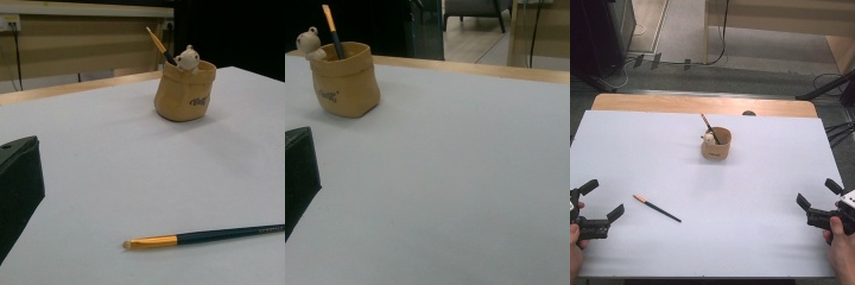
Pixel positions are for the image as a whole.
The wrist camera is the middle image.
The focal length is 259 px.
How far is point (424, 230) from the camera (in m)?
0.190
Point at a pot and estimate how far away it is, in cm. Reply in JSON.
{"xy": [344, 81], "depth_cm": 30.5}
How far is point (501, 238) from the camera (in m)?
0.178
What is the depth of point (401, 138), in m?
0.290
